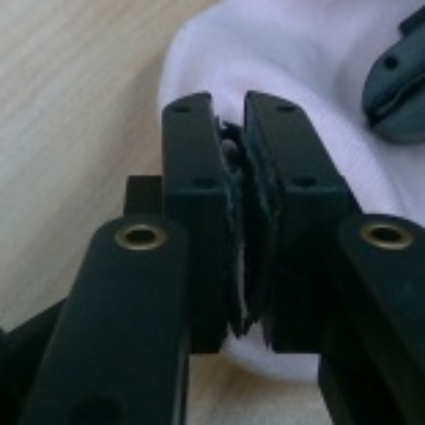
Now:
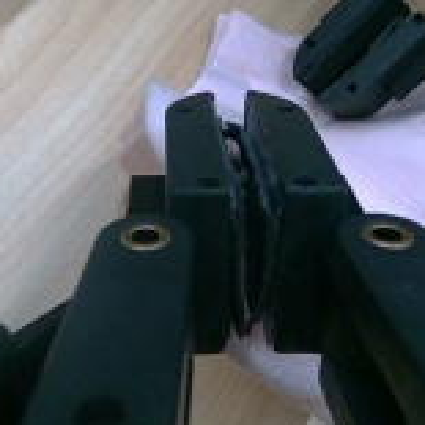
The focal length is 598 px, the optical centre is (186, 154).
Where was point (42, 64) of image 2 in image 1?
out of view
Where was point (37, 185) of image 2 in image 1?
out of view
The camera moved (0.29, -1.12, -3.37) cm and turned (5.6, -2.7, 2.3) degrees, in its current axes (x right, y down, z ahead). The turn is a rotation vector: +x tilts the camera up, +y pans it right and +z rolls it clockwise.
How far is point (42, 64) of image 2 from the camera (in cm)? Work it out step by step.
Same point in image 1: out of view, so can't triangulate
Estimated depth ~ 19.9 cm
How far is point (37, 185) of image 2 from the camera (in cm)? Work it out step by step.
Same point in image 1: out of view, so can't triangulate
Estimated depth ~ 17.2 cm
